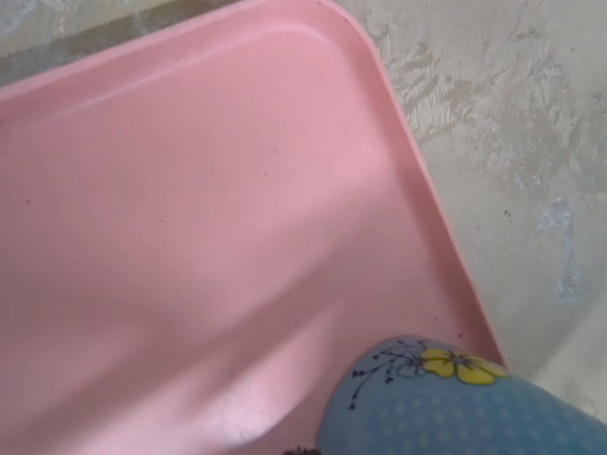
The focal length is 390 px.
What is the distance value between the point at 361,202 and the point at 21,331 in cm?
12.0

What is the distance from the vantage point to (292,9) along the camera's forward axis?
0.140m

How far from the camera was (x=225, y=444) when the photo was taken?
0.135 m

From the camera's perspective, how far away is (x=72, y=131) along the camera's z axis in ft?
0.378

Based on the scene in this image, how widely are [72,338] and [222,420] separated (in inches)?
2.12

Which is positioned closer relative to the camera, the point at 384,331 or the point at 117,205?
the point at 117,205

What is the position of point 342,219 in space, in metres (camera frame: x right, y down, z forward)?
(0.015, -0.004, 0.156)

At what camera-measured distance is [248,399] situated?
139 mm

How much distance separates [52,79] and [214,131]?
0.048m

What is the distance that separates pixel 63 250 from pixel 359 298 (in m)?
0.105

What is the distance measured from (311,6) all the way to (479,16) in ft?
0.346

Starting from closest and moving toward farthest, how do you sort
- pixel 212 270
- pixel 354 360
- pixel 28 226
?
pixel 28 226, pixel 212 270, pixel 354 360

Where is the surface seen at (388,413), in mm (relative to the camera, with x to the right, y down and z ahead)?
(28, 57, 130)

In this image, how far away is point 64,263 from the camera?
11.5 cm

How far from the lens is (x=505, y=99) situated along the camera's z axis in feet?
0.666

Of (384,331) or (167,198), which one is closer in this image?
(167,198)

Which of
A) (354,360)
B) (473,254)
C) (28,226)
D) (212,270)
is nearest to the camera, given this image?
(28,226)

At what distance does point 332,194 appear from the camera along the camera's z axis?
15.4cm

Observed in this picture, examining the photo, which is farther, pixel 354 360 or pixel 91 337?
pixel 354 360

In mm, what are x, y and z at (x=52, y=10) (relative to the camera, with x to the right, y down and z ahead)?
(-77, -62, 116)

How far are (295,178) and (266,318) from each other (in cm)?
4.9

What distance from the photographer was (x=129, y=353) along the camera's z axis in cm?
12.2

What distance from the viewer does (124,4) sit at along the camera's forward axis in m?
0.125
